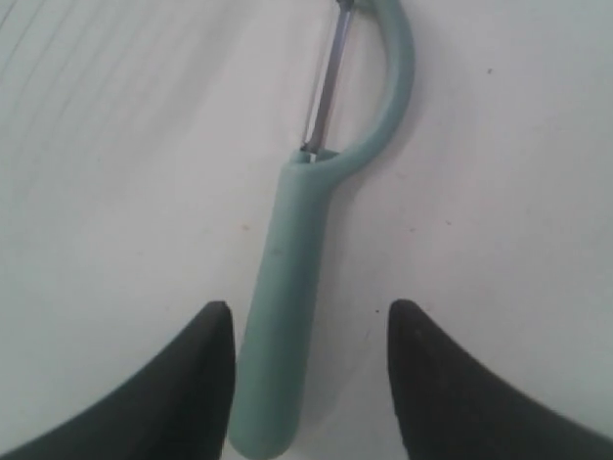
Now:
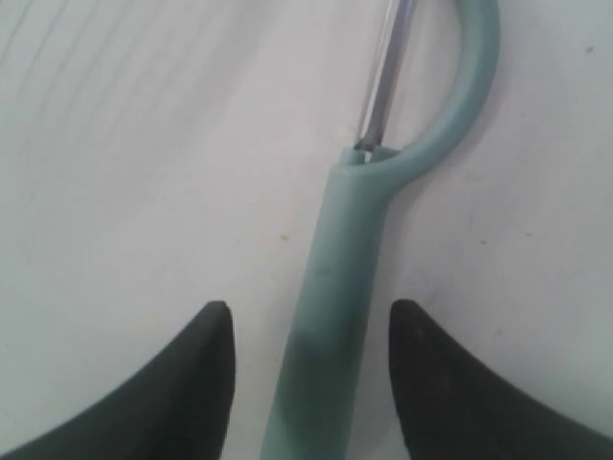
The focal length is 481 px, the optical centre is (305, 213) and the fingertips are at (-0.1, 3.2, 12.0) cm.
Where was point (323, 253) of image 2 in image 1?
[276, 239]
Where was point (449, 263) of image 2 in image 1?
[383, 249]
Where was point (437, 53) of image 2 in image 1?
[367, 72]
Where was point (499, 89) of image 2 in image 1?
[418, 101]
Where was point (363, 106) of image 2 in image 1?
[307, 115]
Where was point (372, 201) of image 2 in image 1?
[317, 193]
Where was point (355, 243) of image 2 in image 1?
[302, 229]
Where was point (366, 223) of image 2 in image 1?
[311, 212]
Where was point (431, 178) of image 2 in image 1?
[366, 177]
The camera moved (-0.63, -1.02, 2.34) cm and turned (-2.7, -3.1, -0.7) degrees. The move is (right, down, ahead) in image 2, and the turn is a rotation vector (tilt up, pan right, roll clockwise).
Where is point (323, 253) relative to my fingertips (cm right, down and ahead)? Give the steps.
Match in image 1: (276, 239)
Lens distortion: small
With the camera's turn undone = (276, 239) rotated by (2.7, 3.1, 0.7) degrees = (302, 216)
Shift in y = 216 - 253 = -37 px
Pixels from centre = 216 - 213 = 3 px
Depth = (focal length × move down - pixels from centre × move ahead) / shift = (481 × (-1.02) - 3 × 2.34) / (-37) = (-490.62 - 7.02) / (-37) = -497.64 / (-37) = 13.4 cm
Right of the camera = (x - centre x) × depth / focal length = (323 - 305) × 13.4 / 481 = 0.5 cm
Down from the camera = (y - centre y) × depth / focal length = (253 - 213) × 13.4 / 481 = 1.1 cm
From the fingertips = (right, down, depth) - fingertips = (0.5, 1.1, 13.4) - (-0.1, 3.2, 12.0) = (0.6, -2.1, 1.4) cm
Between the fingers? no
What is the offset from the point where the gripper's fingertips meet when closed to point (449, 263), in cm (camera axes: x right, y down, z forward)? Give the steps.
Match in image 1: (383, 249)
Lens distortion: small
With the camera's turn undone = (383, 249) rotated by (2.7, 3.1, 0.7) degrees = (409, 228)
Shift in x = 409 - 449 = -40 px
Pixels from centre = 409 - 305 = 104 px
Depth = (focal length × move right - pixels from centre × move ahead) / shift = (481 × (-0.63) - 104 × 2.34) / (-40) = (-303.03 - 243.36) / (-40) = -546.39 / (-40) = 13.7 cm
Right of the camera = (x - centre x) × depth / focal length = (449 - 305) × 13.7 / 481 = 4.1 cm
Down from the camera = (y - centre y) × depth / focal length = (263 - 213) × 13.7 / 481 = 1.4 cm
From the fingertips = (right, down, depth) - fingertips = (4.1, 1.4, 13.7) - (-0.1, 3.2, 12.0) = (4.2, -1.8, 1.7) cm
Between the fingers? no
